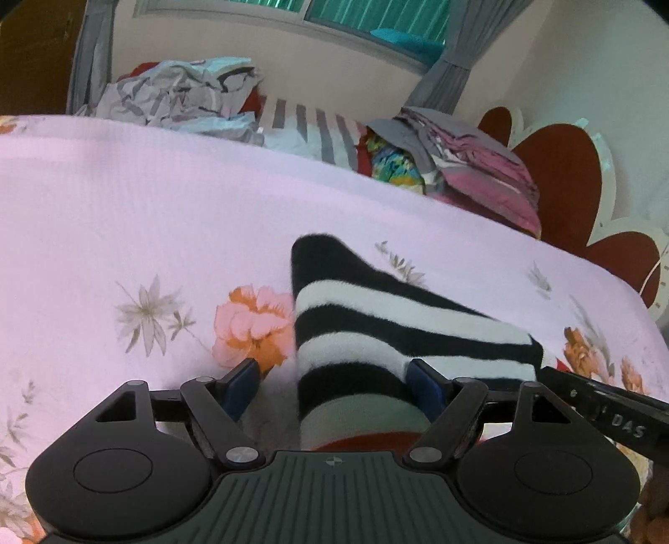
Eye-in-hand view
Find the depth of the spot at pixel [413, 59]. Maybe 1314 mm.
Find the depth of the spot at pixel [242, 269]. Maybe 197 mm.
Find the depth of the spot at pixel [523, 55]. Maybe 1201 mm.
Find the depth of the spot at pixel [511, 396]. Maybe 89 mm.
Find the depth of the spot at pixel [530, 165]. Maybe 1158 mm.
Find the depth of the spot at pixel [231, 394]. Maybe 109 mm.
